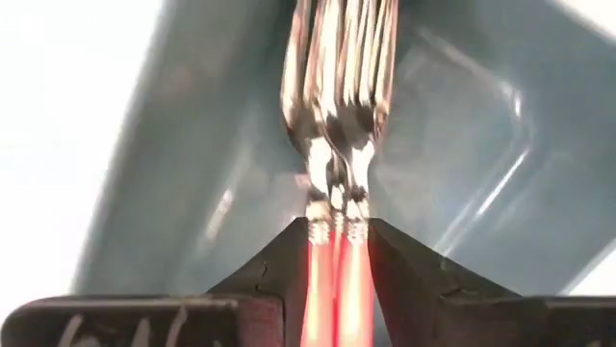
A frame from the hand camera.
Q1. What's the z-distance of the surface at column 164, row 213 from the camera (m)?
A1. 0.145 meters

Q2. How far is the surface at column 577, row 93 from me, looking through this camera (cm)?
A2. 12.9 centimeters

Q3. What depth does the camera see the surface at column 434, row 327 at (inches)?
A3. 2.4 inches

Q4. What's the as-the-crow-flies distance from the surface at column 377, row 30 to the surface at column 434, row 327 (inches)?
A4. 3.3 inches

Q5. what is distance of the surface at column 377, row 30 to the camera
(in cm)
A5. 9.9 centimeters

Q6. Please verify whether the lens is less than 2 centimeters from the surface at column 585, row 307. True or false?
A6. false

